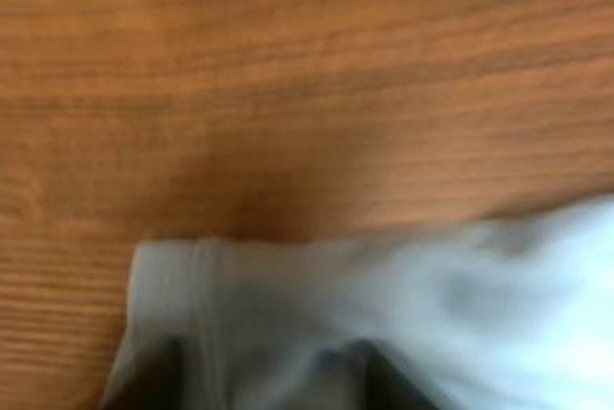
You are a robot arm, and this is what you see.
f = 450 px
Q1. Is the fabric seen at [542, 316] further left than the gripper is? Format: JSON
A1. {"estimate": false}

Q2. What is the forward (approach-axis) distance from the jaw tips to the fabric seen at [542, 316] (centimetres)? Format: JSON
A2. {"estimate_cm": 0.9}

